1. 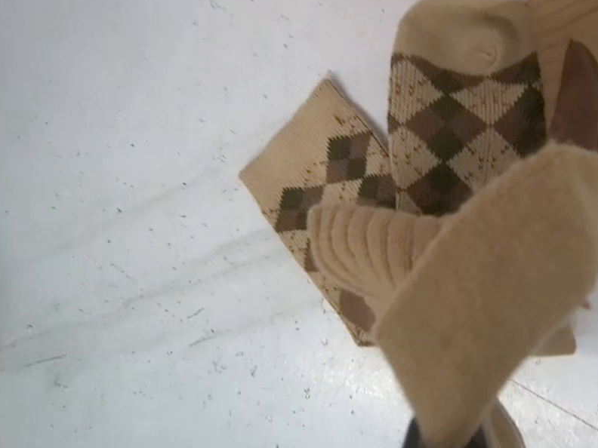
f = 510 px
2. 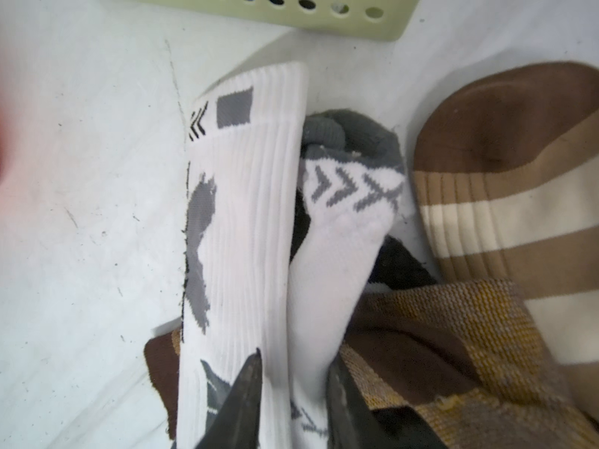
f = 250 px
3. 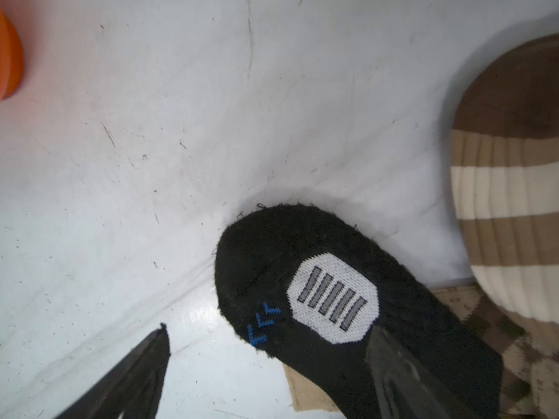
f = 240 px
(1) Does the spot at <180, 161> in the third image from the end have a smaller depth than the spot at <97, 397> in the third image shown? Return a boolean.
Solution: False
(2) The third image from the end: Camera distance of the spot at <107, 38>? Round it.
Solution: 36 centimetres.
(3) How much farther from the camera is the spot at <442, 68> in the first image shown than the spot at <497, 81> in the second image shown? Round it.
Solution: 11 centimetres.
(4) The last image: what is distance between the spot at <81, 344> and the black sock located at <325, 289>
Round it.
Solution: 21 centimetres.
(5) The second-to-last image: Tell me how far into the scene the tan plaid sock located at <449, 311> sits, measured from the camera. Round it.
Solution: 10 centimetres.
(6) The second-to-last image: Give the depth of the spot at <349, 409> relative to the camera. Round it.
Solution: 7 centimetres.
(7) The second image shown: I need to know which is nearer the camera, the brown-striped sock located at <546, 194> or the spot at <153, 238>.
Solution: The brown-striped sock located at <546, 194>.
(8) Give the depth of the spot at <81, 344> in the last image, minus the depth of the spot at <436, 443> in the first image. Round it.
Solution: 11 centimetres.
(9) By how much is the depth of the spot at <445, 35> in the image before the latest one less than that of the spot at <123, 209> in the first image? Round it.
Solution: 24 centimetres.
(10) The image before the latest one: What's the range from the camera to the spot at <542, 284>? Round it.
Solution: 10 centimetres.
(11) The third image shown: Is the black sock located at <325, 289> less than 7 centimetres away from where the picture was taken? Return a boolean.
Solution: False
